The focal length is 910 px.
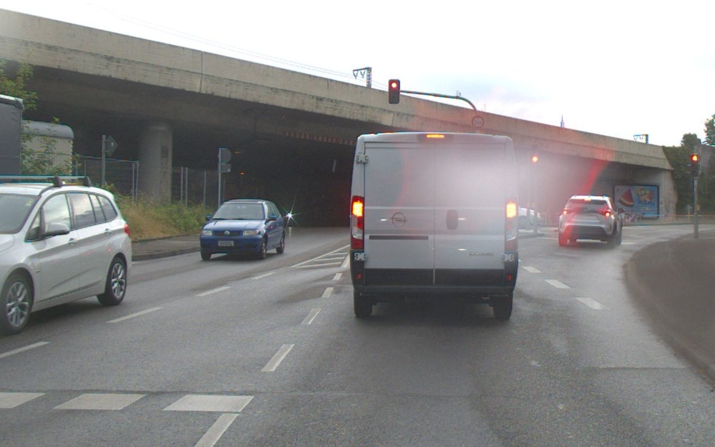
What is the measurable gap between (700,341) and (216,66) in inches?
1356

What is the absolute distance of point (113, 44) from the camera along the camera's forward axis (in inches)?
1467

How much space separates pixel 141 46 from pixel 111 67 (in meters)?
1.75

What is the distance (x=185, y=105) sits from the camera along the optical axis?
42927 mm

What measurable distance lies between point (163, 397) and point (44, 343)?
3120 mm

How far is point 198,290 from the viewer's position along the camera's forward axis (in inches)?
572

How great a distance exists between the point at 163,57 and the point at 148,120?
4906 mm

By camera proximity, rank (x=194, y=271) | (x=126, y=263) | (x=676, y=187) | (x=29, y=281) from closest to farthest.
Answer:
(x=29, y=281), (x=126, y=263), (x=194, y=271), (x=676, y=187)

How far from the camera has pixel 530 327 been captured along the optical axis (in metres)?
10.5

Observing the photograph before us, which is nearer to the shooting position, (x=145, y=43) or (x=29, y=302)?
(x=29, y=302)

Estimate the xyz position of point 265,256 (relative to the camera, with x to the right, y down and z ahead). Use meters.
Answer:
(-2.28, 0.78, 22.88)

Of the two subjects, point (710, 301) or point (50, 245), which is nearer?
point (50, 245)

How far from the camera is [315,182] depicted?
7896cm

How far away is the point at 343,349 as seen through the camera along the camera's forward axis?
9.00 meters

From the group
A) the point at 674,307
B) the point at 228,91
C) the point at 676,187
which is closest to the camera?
the point at 674,307

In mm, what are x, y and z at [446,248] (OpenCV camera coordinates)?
(1059, 278, 10783)

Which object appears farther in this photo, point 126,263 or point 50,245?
point 126,263

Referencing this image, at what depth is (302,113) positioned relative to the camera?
4650 cm

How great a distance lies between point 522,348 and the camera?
8918 millimetres

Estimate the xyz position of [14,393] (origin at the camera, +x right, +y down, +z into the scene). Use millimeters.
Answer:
(-2556, 1205, 7052)

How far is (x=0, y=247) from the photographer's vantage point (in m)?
10.4

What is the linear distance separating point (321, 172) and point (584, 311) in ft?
216

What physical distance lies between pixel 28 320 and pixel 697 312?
7.81 meters
